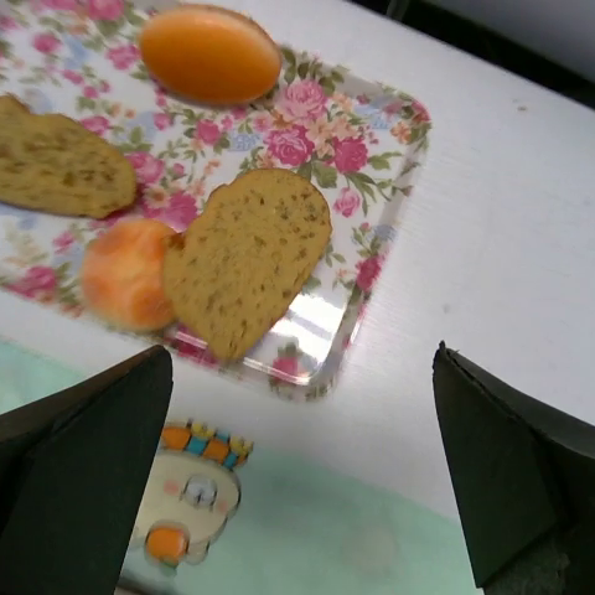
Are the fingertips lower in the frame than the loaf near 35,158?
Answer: Yes.
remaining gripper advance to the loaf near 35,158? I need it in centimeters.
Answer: It's 15.6 centimeters.
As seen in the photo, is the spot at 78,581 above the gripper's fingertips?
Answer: No.
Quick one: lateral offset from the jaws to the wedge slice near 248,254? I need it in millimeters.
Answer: For the wedge slice near 248,254: 36 millimeters to the left.
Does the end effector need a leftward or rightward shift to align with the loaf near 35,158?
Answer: It's left for the loaf near 35,158.
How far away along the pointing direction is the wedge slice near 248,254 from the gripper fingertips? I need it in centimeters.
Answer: Approx. 11.1 centimeters.
